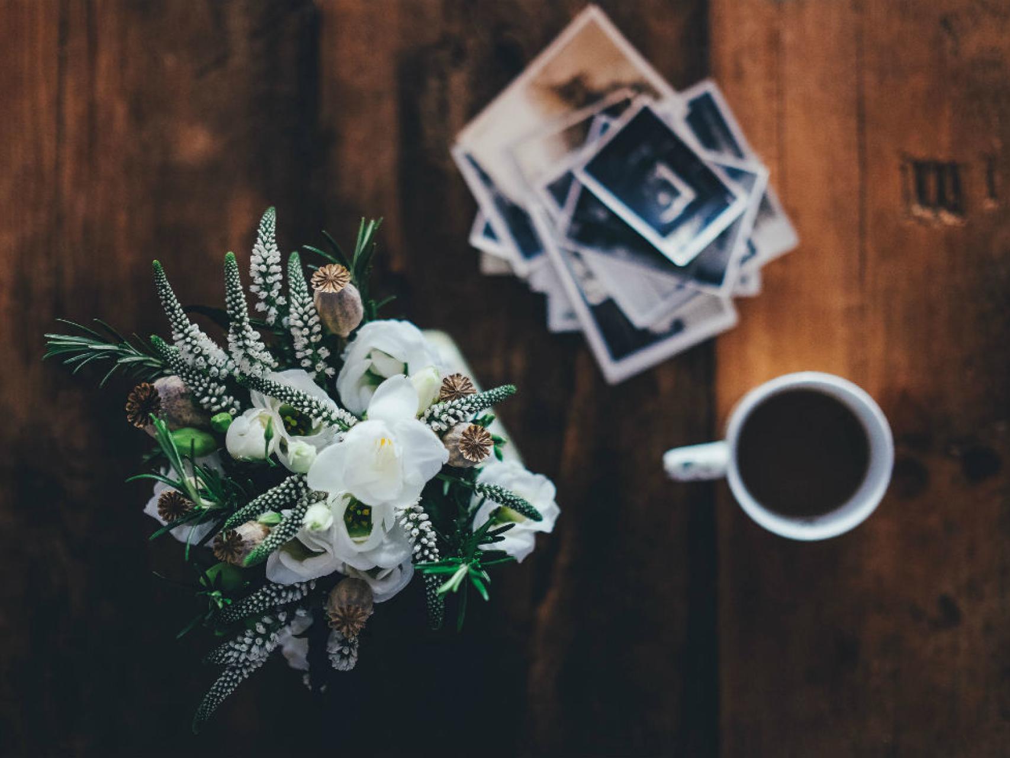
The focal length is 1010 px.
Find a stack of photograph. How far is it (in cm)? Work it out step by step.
Position in the image: (619, 197)
Edge pixels: (522, 73), (725, 327)
Size in the image = sqrt((725 - 522)**2 + (327 - 73)**2) = 325 px
Real size ~ 19.3 cm
Distance from the camera = focal length * real size / size in the image = 1010 * 19.3 / 325 = 60.0 cm
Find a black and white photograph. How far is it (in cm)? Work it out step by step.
Position in the image: (616, 327)
Edge pixels: (533, 217), (693, 344)
Size in the image = sqrt((693 - 533)**2 + (344 - 217)**2) = 204 px
Real size ~ 12.1 cm
Distance from the camera = focal length * real size / size in the image = 1010 * 12.1 / 204 = 59.9 cm
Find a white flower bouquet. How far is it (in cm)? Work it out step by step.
Position in the image: (316, 459)
Edge pixels: (154, 265), (462, 625)
Size in the image = sqrt((462 - 154)**2 + (625 - 265)**2) = 474 px
Real size ~ 19.7 cm
Distance from the camera = focal length * real size / size in the image = 1010 * 19.7 / 474 = 42.0 cm
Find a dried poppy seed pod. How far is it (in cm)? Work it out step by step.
Position in the image: (336, 299)
Edge pixels: (326, 265), (347, 336)
Size in the image = sqrt((347 - 326)**2 + (336 - 265)**2) = 74 px
Real size ~ 3.1 cm
Distance from the camera = focal length * real size / size in the image = 1010 * 3.1 / 74 = 42.3 cm
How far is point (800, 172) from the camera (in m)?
0.600
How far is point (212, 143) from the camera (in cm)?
59.5
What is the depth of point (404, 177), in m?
0.595
